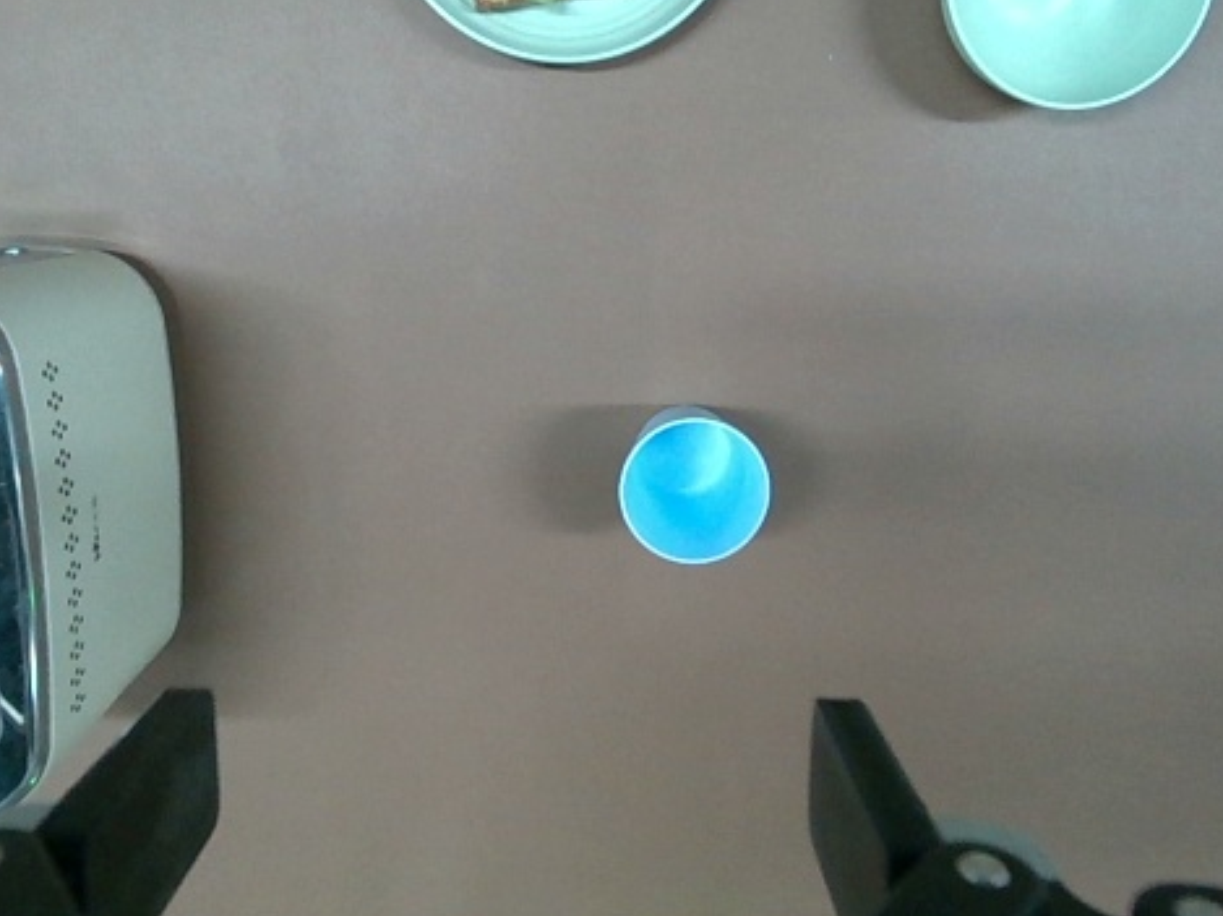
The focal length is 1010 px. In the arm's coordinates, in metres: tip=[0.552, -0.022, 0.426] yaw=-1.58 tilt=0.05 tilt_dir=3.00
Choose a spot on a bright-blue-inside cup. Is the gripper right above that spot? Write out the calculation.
Bright-blue-inside cup: pixel (697, 486)
Spot straight below the gripper: (567, 377)
Gap right in the image ≈ 0.076 m
Gap up in the image ≈ -0.063 m
Image right, in the arm's axes = (cos(yaw), sin(yaw)) = (cos(-1.58), sin(-1.58)) = (-0.009, -1.000)
Image up, in the arm's axes = (-sin(yaw), cos(yaw)) = (1.000, -0.009)
Move = gap right × image right + gap up × image up = 0.076 × (-0.009, -1.000) + (-0.063) × (1.000, -0.009) = (-0.064, -0.075) m
Goal = tip + move = (0.552, -0.022) + (-0.064, -0.075) = (0.488, -0.097) m
Distance to move = √((-0.064)² + (-0.075)²) = 0.099 m
Lined up (within 0.02 m)? 0.099 ≥ 0.02, so no
